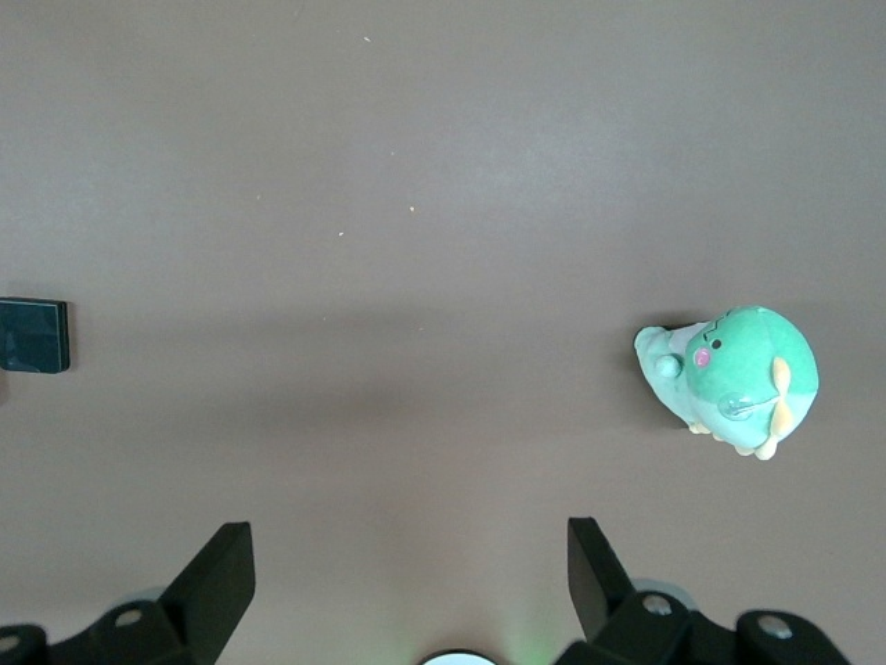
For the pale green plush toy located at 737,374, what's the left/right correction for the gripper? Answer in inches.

10.1 to the right

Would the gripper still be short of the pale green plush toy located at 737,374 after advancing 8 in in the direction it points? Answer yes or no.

yes

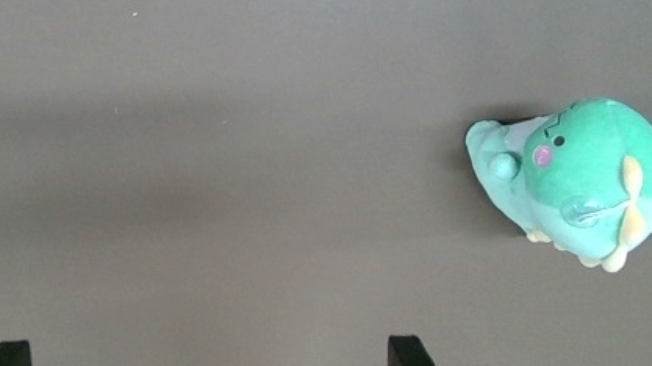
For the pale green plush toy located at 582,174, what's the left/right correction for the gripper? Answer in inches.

10.2 to the right

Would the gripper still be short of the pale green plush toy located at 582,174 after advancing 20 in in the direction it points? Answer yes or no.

no

